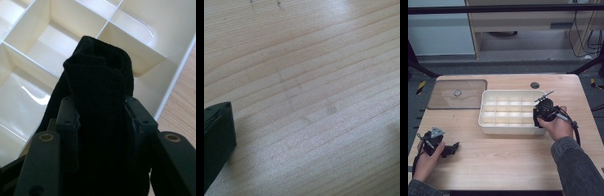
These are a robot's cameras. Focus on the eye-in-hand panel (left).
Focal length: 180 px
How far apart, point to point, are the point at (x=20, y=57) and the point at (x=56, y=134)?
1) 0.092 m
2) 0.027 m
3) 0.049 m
1)
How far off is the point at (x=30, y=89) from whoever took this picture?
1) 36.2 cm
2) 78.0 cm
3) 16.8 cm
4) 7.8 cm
3)
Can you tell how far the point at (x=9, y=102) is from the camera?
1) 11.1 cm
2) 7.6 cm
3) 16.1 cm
3)
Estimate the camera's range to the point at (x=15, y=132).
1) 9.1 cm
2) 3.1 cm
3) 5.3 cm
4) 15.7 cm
4)
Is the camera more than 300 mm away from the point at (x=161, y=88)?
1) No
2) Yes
1)
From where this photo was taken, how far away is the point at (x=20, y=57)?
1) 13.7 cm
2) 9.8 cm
1)
